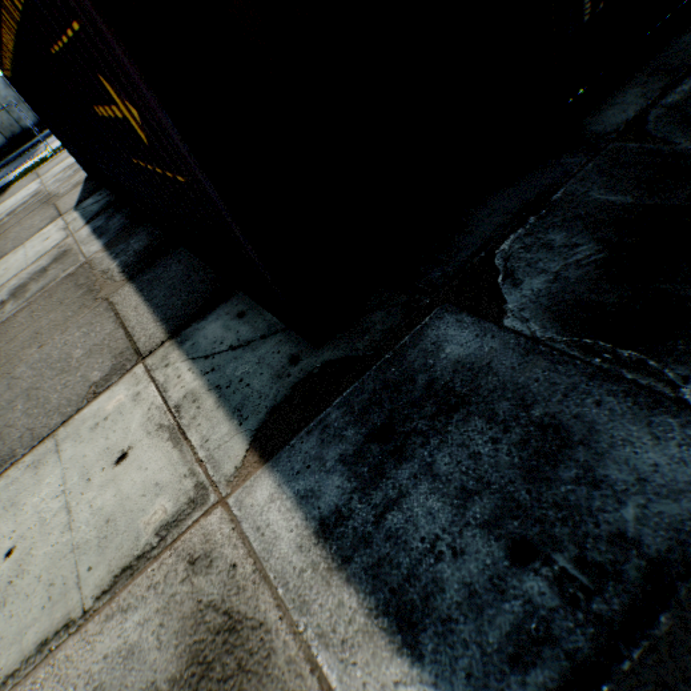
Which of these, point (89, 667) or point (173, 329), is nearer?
point (89, 667)

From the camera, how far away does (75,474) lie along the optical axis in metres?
3.33

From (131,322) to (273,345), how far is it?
2.26 m

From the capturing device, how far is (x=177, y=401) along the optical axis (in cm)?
345

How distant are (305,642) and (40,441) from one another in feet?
11.0

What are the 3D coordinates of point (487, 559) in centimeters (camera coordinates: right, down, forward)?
(62, 95, 187)

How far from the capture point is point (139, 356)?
418cm

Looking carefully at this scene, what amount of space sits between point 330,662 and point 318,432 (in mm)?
1224

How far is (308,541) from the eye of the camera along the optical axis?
7.29 feet

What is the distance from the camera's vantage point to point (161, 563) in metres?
2.46

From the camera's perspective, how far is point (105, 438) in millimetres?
3489

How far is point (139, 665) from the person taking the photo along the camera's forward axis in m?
2.09

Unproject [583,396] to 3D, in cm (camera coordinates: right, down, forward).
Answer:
(120, 26, 222)

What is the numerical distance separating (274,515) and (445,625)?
1.06 metres

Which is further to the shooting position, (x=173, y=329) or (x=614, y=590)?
(x=173, y=329)

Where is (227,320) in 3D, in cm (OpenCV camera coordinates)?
(-113, -23, 399)

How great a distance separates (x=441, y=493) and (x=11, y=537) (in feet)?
10.9

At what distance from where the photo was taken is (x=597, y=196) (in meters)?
3.19

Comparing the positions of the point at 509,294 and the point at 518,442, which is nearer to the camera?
the point at 518,442

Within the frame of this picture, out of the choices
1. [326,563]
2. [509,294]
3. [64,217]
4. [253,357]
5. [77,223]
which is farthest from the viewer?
[64,217]

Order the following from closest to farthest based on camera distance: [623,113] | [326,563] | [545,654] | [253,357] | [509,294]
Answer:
[545,654]
[326,563]
[509,294]
[253,357]
[623,113]

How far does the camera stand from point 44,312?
606 centimetres

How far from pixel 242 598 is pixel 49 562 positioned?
5.49 ft
